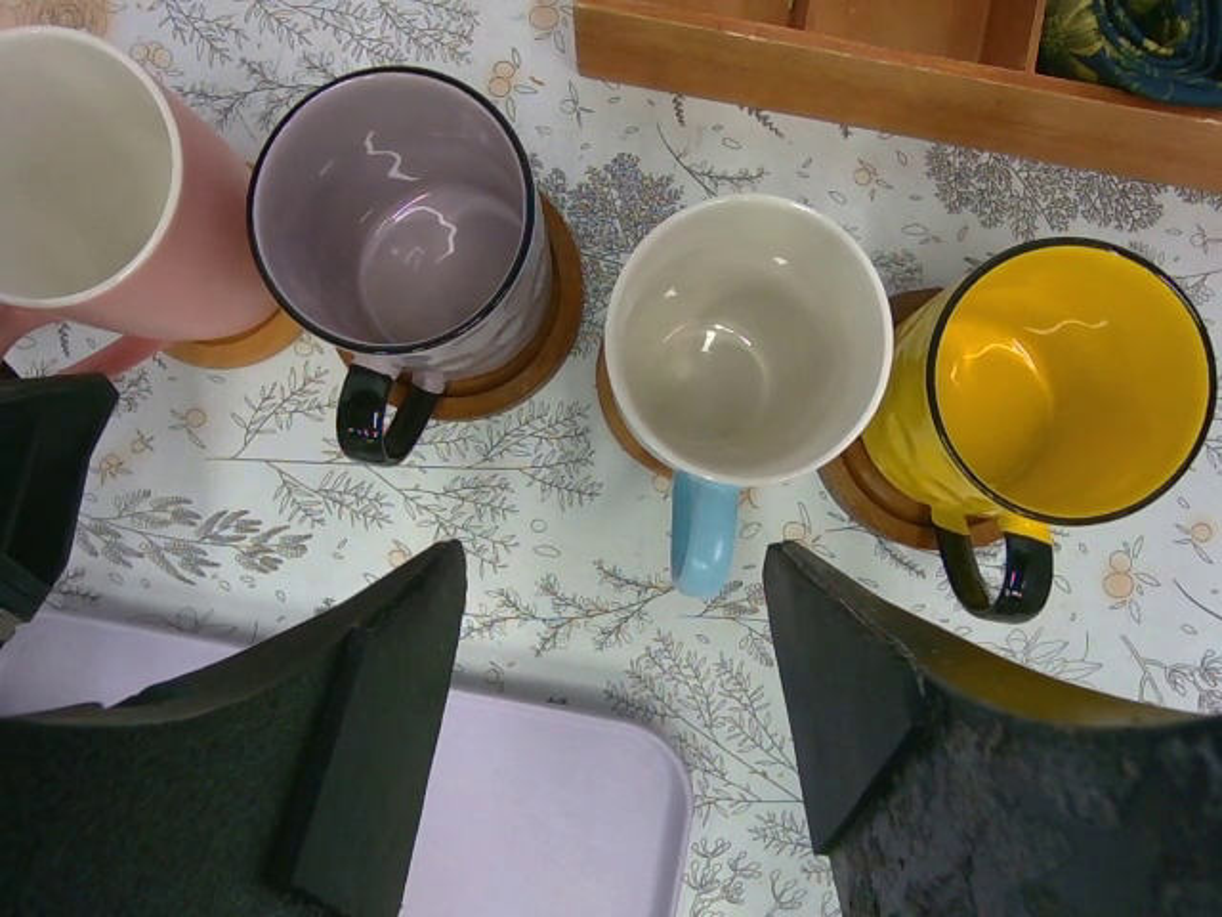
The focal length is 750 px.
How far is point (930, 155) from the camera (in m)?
0.322
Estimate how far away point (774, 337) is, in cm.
29.0
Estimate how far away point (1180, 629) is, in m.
0.315
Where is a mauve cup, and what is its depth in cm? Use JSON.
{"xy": [396, 214], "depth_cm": 30.0}
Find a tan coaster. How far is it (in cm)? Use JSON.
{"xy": [489, 392], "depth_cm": 30.9}
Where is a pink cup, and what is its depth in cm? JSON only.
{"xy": [121, 190], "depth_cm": 26.0}
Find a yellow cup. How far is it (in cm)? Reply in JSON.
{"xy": [1051, 396], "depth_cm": 30.0}
